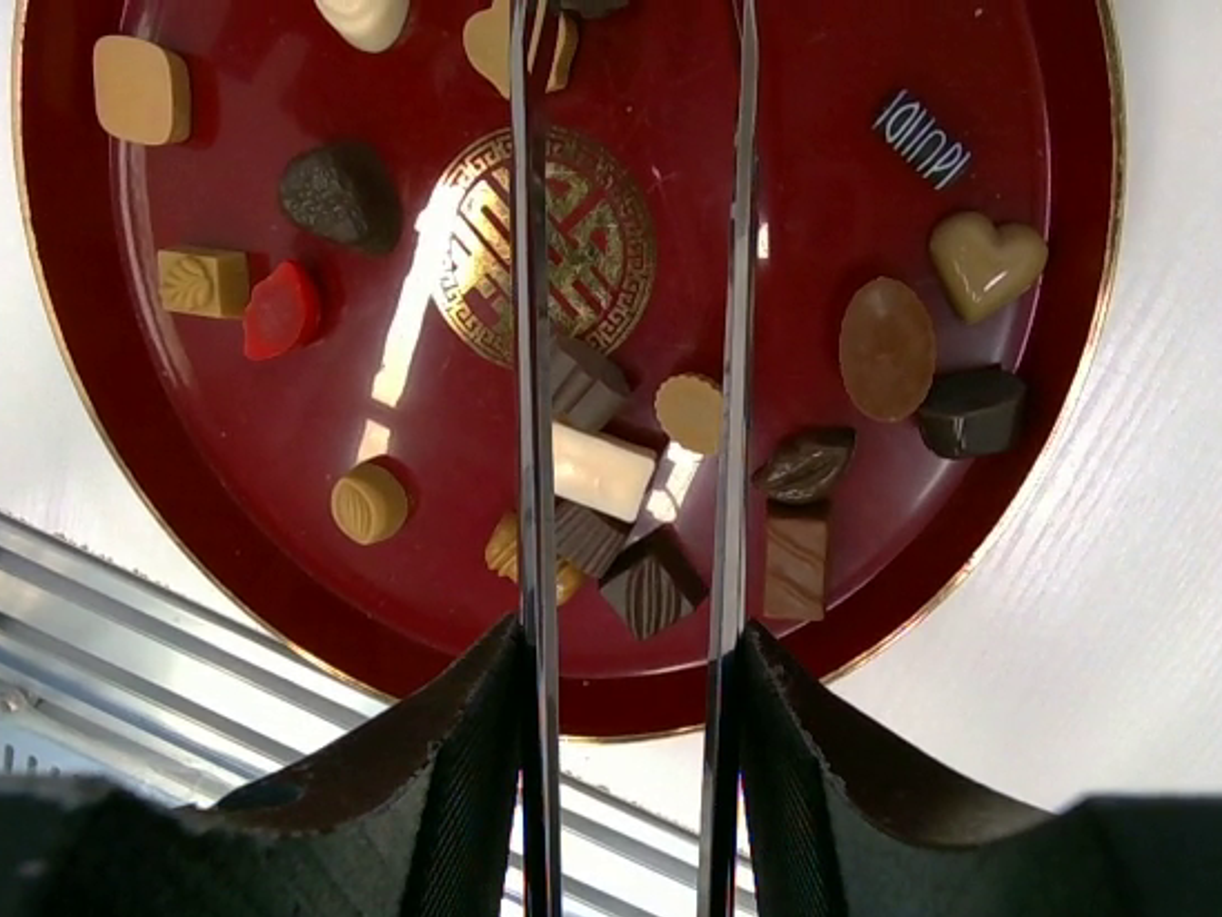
> Planning a pinch grasp on the chocolate located at (809, 461): how wide is it? Answer in inches.
0.8 in.
> Camera distance of the gold emblem located at (602, 234)? Answer in inches.
9.7 in.
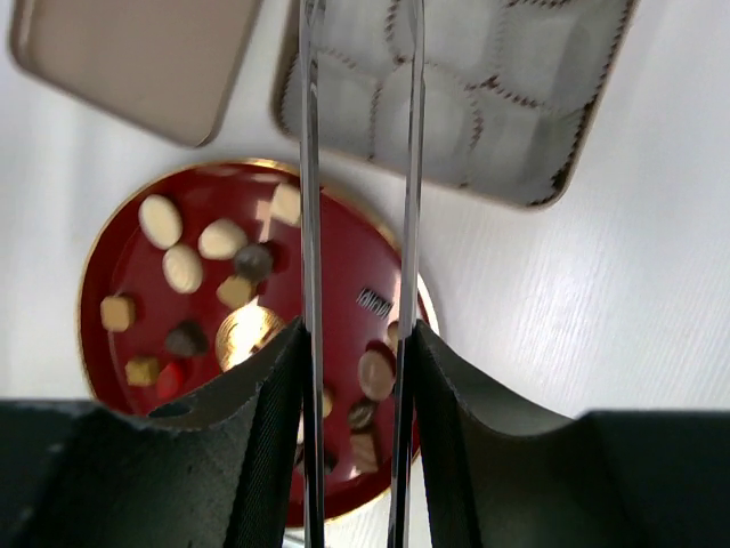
> Camera distance of the red plate? Answer in inches.
13.0 in.
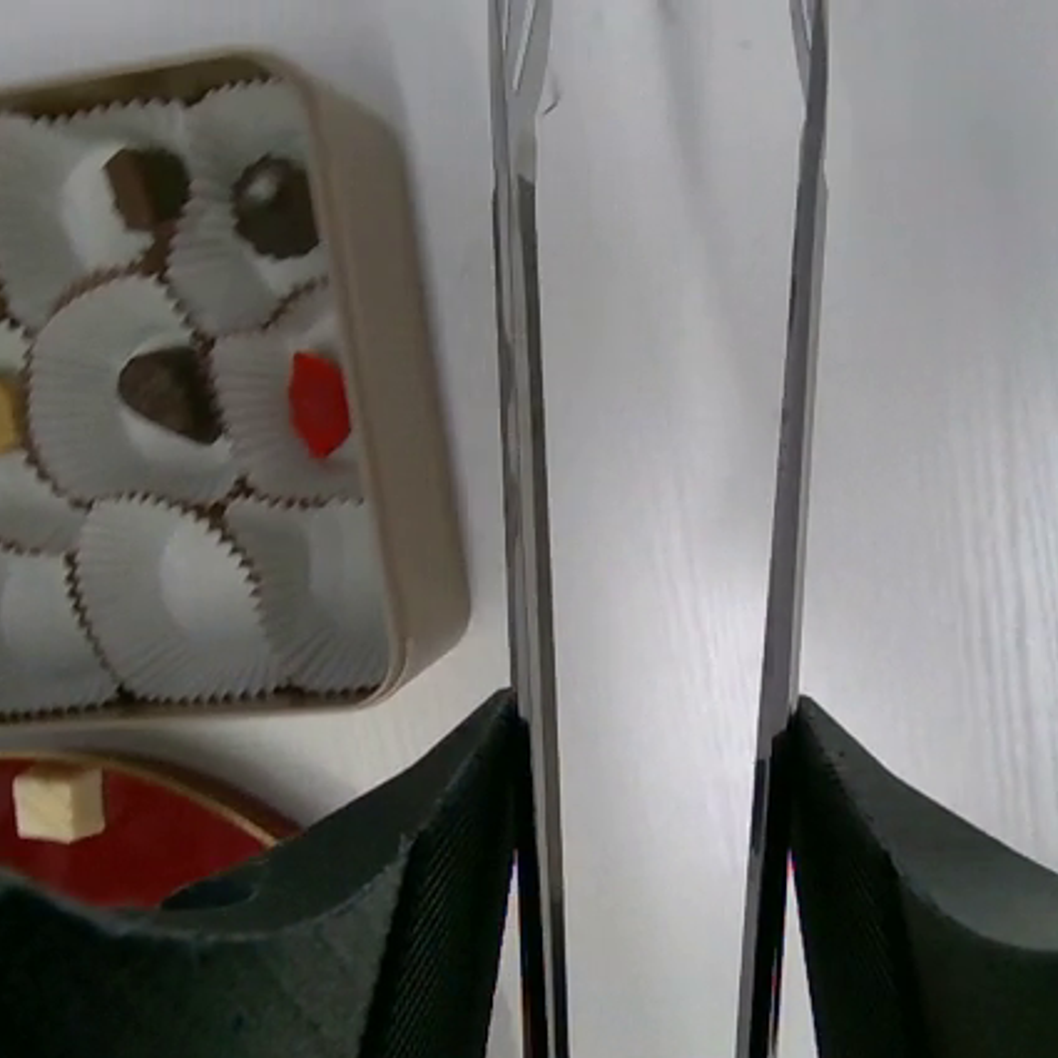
> Camera distance of the dark chocolate located at (150, 180)? Answer in inches.
11.6 in.
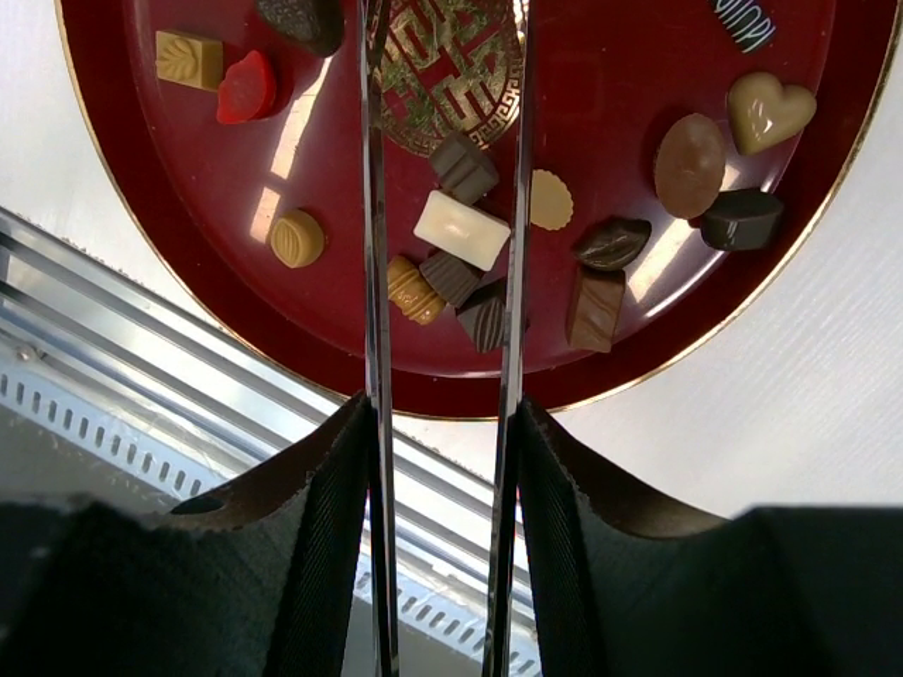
> Camera distance of the plate? Answer in inches.
8.2 in.
